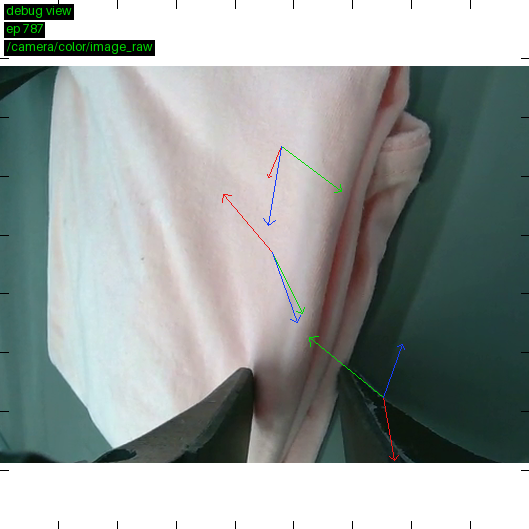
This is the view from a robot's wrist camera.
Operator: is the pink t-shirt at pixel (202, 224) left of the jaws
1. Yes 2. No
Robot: 1.
